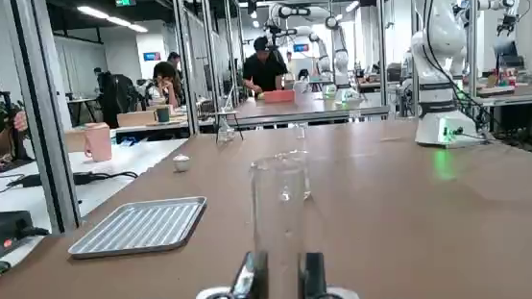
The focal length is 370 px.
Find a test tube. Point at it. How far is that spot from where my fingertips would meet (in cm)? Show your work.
Where the fingertips would meet: pixel (285, 271), depth ~ 15.6 cm
Test tube: pixel (278, 178), depth ~ 13.0 cm
Ahead = object depth - fingertip depth = 13.0 - 15.6 = -2.6 cm
Right of the fingertips ~ -0.1 cm
Down from the fingertips ~ -4.1 cm
Total distance = sqrt(ahead**2 + right**2 + down**2) = sqrt((-2.6)**2 + (-0.1)**2 + (-4.1)**2) = 4.9 cm
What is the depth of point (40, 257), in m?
0.640
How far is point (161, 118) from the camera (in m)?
2.678
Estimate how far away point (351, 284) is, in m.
0.490
